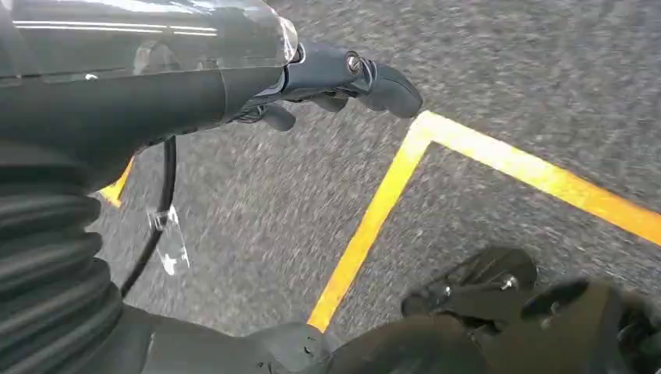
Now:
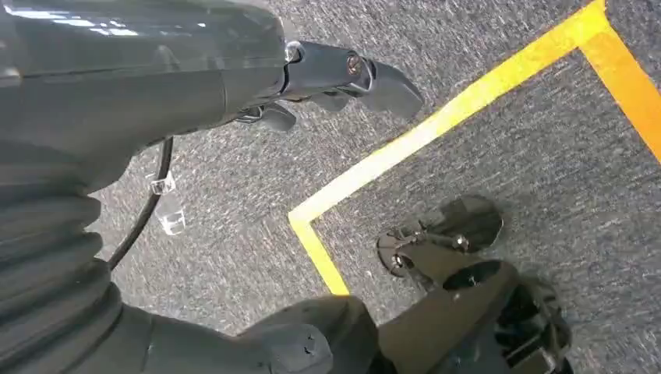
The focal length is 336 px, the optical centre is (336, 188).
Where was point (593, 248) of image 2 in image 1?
out of view
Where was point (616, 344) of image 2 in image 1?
out of view
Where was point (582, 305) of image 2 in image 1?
out of view
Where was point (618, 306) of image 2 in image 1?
out of view
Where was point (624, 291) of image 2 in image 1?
out of view
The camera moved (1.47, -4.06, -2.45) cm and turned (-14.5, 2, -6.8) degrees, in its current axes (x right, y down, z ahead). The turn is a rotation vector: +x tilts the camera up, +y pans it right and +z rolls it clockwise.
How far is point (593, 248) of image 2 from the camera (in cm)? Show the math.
In image 1: out of view, so can't triangulate
Estimated depth ≈ 18.4 cm
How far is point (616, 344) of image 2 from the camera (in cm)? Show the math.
In image 1: out of view, so can't triangulate
Estimated depth ≈ 18.7 cm
